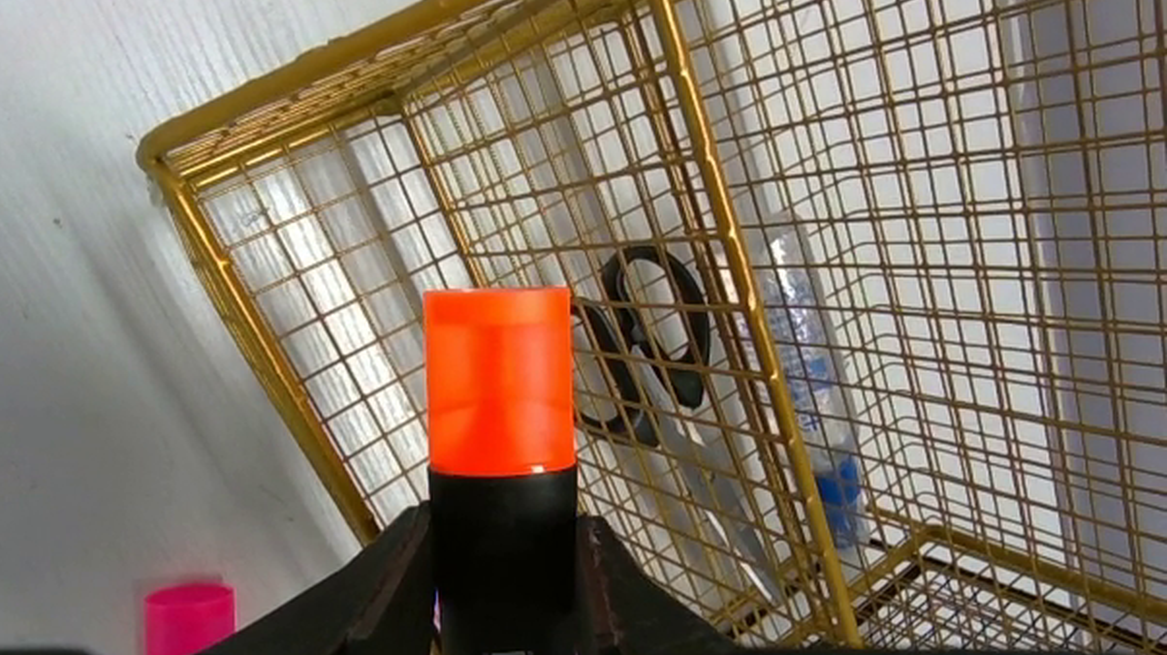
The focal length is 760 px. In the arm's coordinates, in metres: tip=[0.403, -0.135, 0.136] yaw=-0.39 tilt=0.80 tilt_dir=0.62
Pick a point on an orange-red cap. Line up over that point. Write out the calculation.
Orange-red cap: pixel (501, 386)
Going straight down, the gripper lands at: (504, 509)
Error right in the image ≈ -0.007 m
Error up in the image ≈ 0.027 m
Image right, in the arm's axes = (cos(yaw), sin(yaw)) = (cos(-0.39), sin(-0.39)) = (0.925, -0.380)
Image up, in the arm's axes = (-sin(yaw), cos(yaw)) = (0.380, 0.925)
Move = error right * image right + error up * image up = -0.007 * (0.925, -0.380) + 0.027 * (0.380, 0.925) = (0.004, 0.028) m
New position = tip + move = (0.403, -0.135) + (0.004, 0.028) = (0.407, -0.107) m
Length of the move = sqrt(0.004^2 + 0.028^2) = 0.028 m
Lined up before moving (within 0.02 m)? 0.028 >= 0.02, so no
